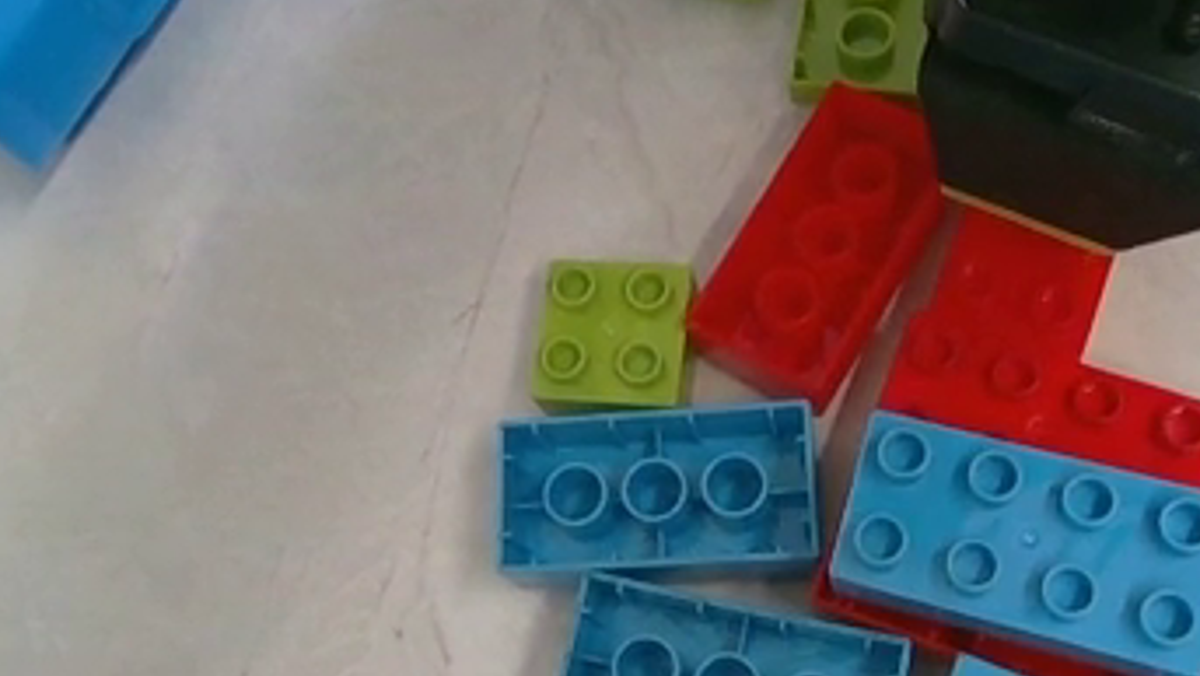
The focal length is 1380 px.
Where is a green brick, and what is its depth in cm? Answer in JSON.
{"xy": [610, 345], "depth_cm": 28.8}
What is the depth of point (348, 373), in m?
0.32
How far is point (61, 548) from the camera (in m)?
0.32
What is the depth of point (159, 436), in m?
0.32
